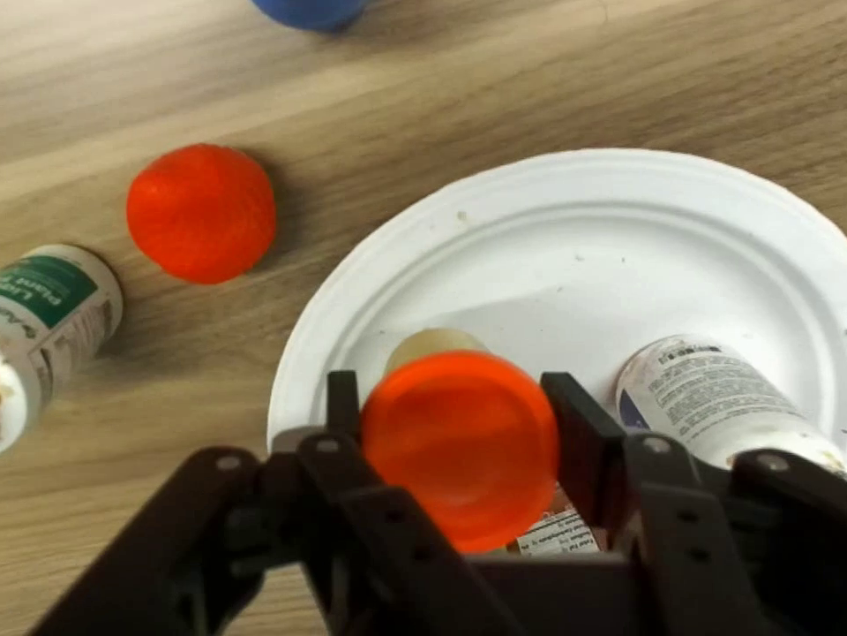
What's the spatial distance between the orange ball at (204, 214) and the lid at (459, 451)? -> about 0.094 metres
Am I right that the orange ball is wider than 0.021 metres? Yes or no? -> yes
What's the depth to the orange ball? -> about 0.182 metres
